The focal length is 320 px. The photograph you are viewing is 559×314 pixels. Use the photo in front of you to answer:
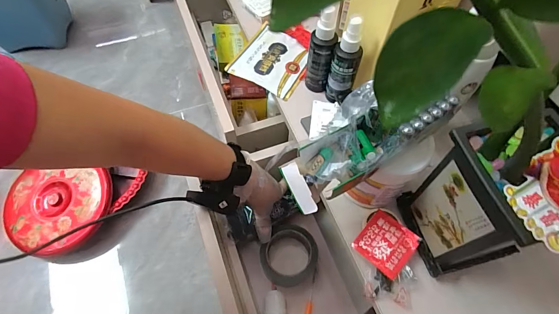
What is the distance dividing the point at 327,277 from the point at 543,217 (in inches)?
15.55

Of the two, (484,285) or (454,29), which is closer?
(454,29)

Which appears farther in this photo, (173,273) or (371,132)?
(173,273)

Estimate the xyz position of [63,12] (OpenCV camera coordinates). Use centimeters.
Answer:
(-72.9, -48.8, 109.5)

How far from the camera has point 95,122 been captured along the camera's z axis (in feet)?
0.92

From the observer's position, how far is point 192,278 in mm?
722

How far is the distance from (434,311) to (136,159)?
0.38 metres

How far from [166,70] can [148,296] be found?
71.3 centimetres

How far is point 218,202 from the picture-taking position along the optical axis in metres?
0.45

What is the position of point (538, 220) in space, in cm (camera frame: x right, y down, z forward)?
(20.2, 5.0, 24.7)

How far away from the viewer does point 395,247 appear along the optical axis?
39.6 cm

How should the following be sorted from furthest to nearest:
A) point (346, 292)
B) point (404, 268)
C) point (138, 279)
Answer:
point (138, 279) → point (346, 292) → point (404, 268)

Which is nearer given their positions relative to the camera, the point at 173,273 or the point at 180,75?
the point at 173,273

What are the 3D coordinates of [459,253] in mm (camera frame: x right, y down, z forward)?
(194, 105, 343)

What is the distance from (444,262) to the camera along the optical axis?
0.38 m

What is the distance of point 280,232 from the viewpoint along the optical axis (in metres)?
0.59

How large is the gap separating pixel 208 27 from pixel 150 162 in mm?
665

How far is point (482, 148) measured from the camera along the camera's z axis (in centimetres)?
29.4

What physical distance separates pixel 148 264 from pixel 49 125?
576mm

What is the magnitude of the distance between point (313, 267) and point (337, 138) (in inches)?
12.91

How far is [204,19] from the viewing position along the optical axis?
0.87 m

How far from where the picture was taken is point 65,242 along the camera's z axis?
712 mm

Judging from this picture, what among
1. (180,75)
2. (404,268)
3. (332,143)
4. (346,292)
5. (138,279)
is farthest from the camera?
(180,75)
